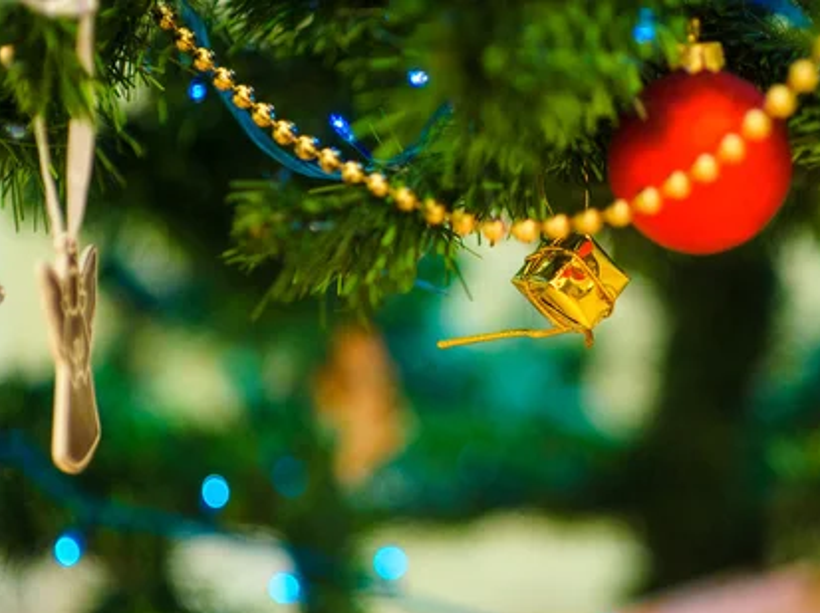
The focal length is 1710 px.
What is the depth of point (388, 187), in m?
0.538
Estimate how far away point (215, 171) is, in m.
0.813
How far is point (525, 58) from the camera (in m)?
0.469
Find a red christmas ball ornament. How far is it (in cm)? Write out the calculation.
Location: (680, 147)
Opposite edges: (664, 78), (737, 245)
Size in the image = sqrt((737 - 664)^2 + (245 - 78)^2) = 182 px
Actual size: about 5.7 cm
Depth = focal length * actual size / size in the image = 1710 * 5.7 / 182 = 53.6 cm
